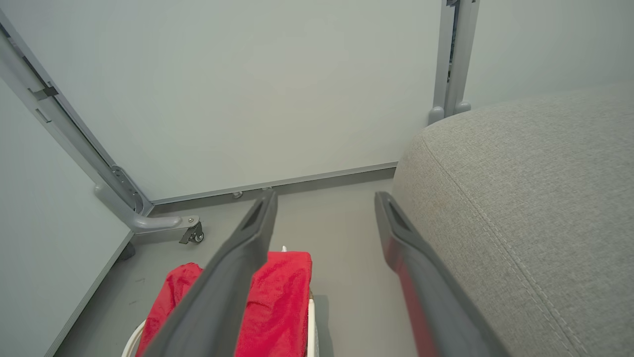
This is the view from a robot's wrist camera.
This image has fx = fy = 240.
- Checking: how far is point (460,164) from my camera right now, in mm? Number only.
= 305
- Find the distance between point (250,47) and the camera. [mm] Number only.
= 559
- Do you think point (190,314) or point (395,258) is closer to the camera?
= point (190,314)
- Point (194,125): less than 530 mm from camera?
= Nope.
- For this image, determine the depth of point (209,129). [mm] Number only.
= 686
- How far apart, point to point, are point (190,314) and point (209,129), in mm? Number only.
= 705
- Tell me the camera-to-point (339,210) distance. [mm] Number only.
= 748
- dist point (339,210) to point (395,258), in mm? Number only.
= 669
